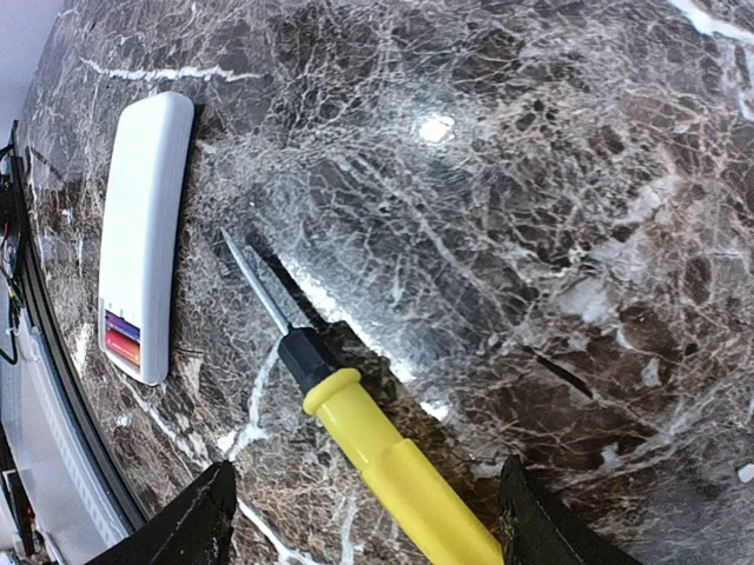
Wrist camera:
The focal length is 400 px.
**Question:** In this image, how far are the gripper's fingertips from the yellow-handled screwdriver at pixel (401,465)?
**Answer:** 10 millimetres

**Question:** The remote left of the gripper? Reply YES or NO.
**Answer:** YES

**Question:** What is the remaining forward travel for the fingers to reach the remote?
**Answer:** 84 millimetres

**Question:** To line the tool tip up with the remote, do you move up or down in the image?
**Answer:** Up

